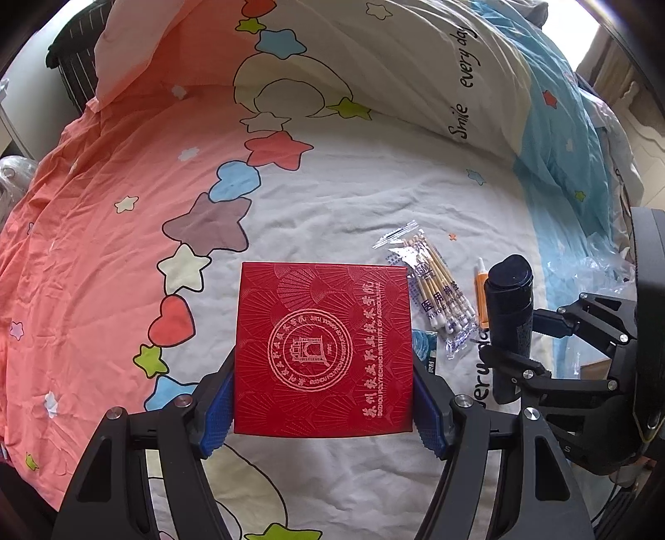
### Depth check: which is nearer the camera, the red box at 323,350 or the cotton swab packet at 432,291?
the red box

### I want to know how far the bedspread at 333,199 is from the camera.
25.5 centimetres

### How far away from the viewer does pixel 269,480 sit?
15.7 centimetres

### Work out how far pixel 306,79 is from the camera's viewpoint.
28.8 centimetres

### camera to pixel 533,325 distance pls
14.6 centimetres

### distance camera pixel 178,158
25.9 centimetres

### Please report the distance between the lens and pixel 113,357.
17.3 centimetres

